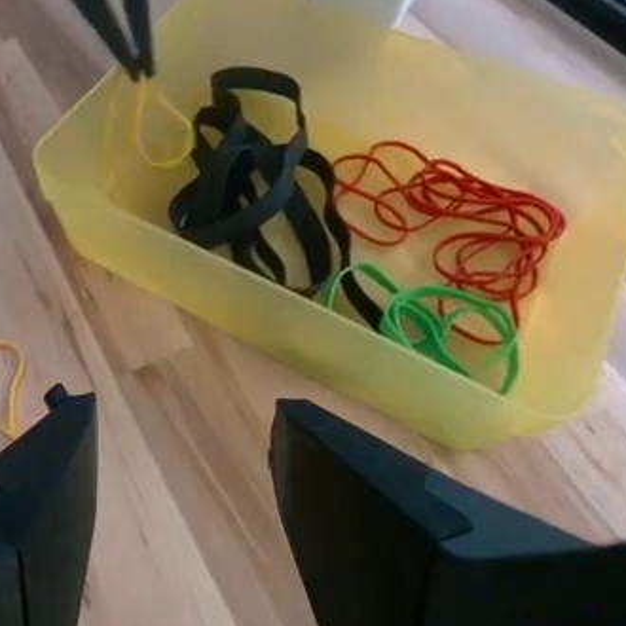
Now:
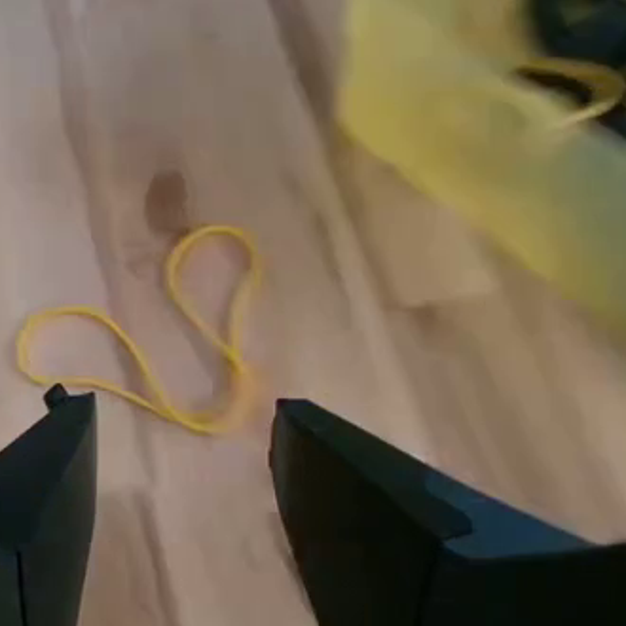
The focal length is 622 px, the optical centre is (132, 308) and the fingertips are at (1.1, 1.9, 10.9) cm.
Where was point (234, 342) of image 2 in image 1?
[12, 423]
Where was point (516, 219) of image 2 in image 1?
[194, 292]
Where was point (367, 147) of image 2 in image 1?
[92, 261]
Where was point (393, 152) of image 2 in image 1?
[107, 262]
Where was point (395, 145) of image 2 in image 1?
[104, 257]
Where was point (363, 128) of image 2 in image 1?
[83, 249]
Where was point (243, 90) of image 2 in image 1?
[2, 239]
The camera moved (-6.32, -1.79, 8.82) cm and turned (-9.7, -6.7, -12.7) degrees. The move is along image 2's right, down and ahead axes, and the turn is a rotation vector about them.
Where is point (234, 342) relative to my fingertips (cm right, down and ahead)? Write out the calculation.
Match in image 1: (12, 423)
Lens distortion: small
Corrected for the turn = (12, 423) rotated by (9.7, 6.7, 12.7) degrees = (77, 296)
Disparity in x = 77 − 234 = -157 px
Pixels from centre = 77 − 132 = -55 px
Depth = (focal length × move right − pixels from centre × move ahead) ÷ disparity = (622 × (-6.32) − (-55) × 8.82) ÷ (-157) = (-3931.04 − (-485.1)) ÷ (-157) = -3445.94 ÷ (-157) = 21.9 cm
Right of the camera = (x − centre x) × depth ÷ focal length = (234 − 132) × 21.9 ÷ 622 = 3.6 cm
Down from the camera = (y − centre y) × depth ÷ focal length = (342 − 308) × 21.9 ÷ 622 = 1.2 cm
Offset = (right, down, depth) − fingertips = (3.6, 1.2, 21.9) − (1.1, 1.9, 10.9) = (2.5, -0.7, 11.0) cm
Would the fingertips close on that exact spot? no
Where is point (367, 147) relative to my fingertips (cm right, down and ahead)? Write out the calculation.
Match in image 1: (92, 261)
Lens distortion: small
Corrected for the turn = (92, 261) rotated by (9.7, 6.7, 12.7) degrees = (188, 154)
Disparity in x = 188 − 367 = -179 px
Pixels from centre = 188 − 132 = 56 px
Depth = (focal length × move right − pixels from centre × move ahead) ÷ disparity = (622 × (-6.32) − 56 × 8.82) ÷ (-179) = (-3931.04 − 493.92) ÷ (-179) = -4424.96 ÷ (-179) = 24.7 cm
Right of the camera = (x − centre x) × depth ÷ focal length = (367 − 132) × 24.7 ÷ 622 = 9.3 cm
Down from the camera = (y − centre y) × depth ÷ focal length = (147 − 308) × 24.7 ÷ 622 = -6.4 cm
Offset = (right, down, depth) − fingertips = (9.3, -6.4, 24.7) − (1.1, 1.9, 10.9) = (8.2, -8.3, 13.8) cm
Would the fingertips close on that exact spot? no
